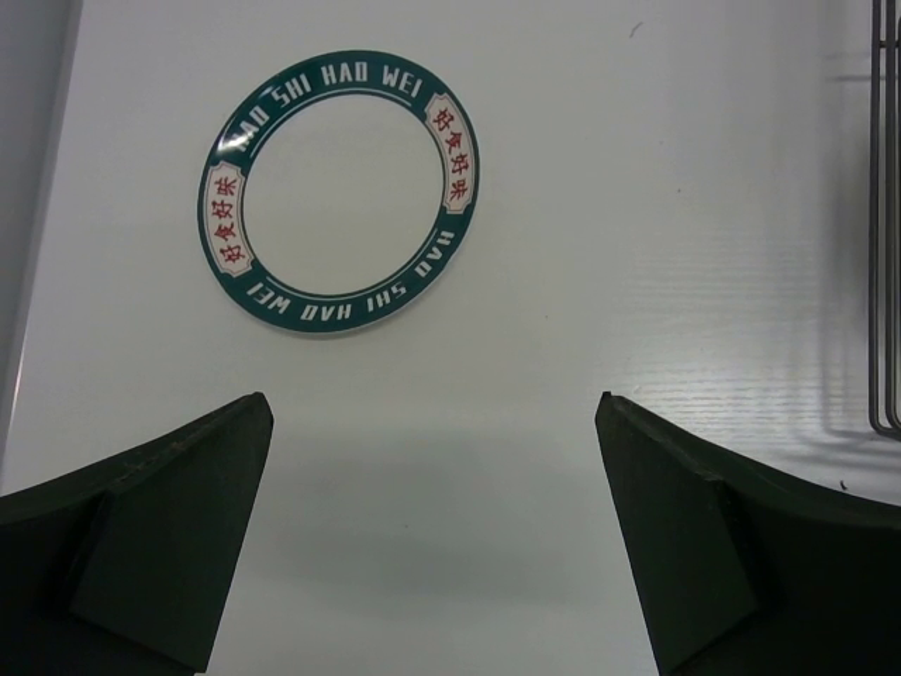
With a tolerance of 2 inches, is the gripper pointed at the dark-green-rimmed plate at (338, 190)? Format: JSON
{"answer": false}

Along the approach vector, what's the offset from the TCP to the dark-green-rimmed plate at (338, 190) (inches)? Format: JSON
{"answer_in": 8.3}

